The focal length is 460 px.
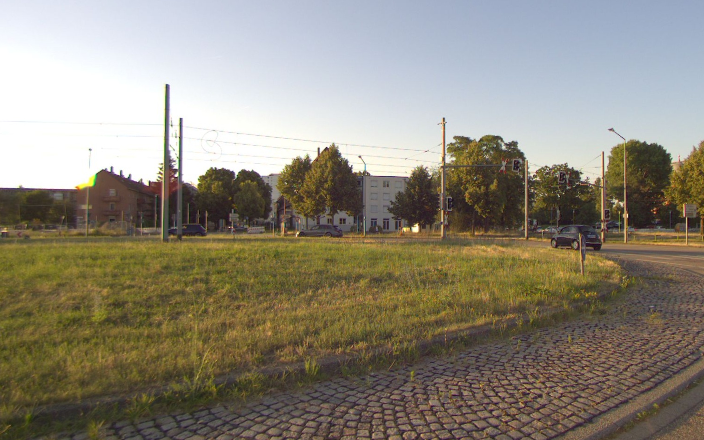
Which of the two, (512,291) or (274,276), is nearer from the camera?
(512,291)

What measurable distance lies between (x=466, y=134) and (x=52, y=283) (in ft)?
198

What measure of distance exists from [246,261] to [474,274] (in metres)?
5.94

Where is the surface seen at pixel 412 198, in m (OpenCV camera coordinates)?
(9.11, -3.03, 67.21)

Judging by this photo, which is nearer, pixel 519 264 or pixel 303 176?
pixel 519 264

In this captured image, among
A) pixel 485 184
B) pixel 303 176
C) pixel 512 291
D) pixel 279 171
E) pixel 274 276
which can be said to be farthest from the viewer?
pixel 279 171

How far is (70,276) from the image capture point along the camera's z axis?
8789 mm

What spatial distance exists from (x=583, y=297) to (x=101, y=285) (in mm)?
8156

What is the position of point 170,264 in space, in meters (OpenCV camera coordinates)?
(-4.18, 0.99, 11.01)

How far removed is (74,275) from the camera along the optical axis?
9403 millimetres

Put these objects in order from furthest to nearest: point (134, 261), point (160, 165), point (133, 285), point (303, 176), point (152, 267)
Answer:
point (303, 176) → point (160, 165) → point (134, 261) → point (152, 267) → point (133, 285)

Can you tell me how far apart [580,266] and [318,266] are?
6.54 metres

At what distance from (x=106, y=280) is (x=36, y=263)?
3608mm

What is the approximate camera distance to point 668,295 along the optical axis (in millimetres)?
8081

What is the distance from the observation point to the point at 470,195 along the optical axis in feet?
174

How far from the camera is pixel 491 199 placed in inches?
2135

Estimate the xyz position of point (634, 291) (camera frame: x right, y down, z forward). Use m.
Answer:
(5.43, 1.33, 8.43)

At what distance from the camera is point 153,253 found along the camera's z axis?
13483 mm

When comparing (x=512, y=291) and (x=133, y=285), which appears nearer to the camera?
(x=512, y=291)

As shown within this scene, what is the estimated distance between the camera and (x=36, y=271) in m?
9.57

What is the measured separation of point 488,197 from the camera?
53.7 m

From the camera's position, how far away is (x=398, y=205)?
199 feet

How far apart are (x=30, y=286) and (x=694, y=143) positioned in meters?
54.8
